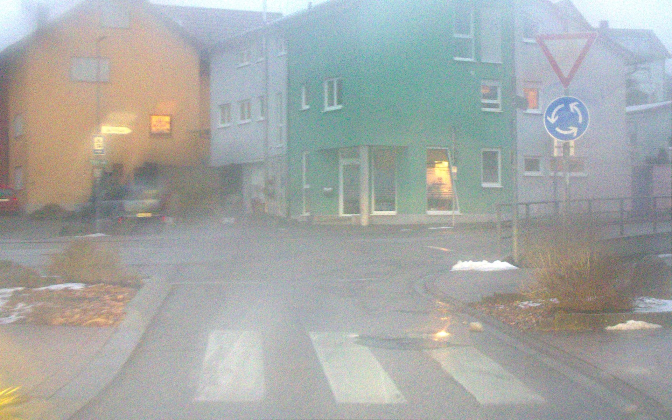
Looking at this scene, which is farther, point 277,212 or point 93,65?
point 93,65

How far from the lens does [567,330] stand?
12.4 metres

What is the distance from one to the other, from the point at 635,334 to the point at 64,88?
4867 centimetres

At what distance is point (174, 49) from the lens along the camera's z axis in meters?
60.1

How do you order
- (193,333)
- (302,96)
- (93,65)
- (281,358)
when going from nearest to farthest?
(281,358)
(193,333)
(302,96)
(93,65)

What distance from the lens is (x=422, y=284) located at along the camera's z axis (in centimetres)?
1921

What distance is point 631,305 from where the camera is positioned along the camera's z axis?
523 inches

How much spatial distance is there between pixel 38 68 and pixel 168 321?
46.7 meters

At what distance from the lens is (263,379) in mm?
9388

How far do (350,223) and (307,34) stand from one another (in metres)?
8.08

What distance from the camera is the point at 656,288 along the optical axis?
1330 cm

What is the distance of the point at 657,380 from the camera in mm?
9355

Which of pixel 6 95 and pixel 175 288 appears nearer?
pixel 175 288

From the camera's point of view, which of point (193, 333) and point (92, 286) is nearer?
point (193, 333)

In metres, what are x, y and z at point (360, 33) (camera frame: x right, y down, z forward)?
(0.96, -6.19, 43.42)

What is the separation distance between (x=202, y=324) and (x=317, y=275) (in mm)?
7326

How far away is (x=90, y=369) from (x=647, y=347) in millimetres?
5232

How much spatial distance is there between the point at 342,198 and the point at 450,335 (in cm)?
3348

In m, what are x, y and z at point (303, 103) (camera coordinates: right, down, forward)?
(-1.21, -4.02, 47.68)

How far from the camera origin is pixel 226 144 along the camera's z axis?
2193 inches

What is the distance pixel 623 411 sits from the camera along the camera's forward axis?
8330mm

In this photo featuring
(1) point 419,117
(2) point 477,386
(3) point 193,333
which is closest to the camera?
(2) point 477,386

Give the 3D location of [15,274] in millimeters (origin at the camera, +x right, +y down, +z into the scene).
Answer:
(-3867, 830, 14550)
